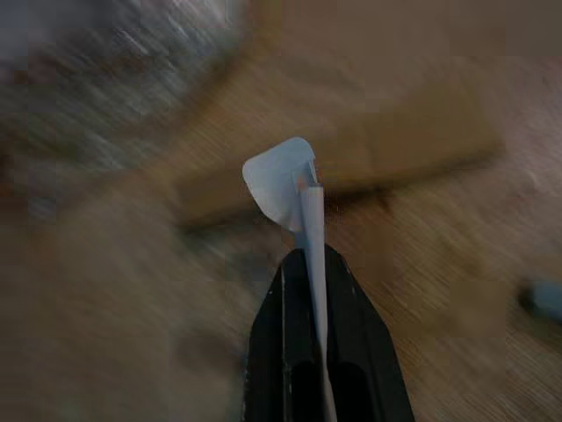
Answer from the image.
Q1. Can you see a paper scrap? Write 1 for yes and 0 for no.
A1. 1

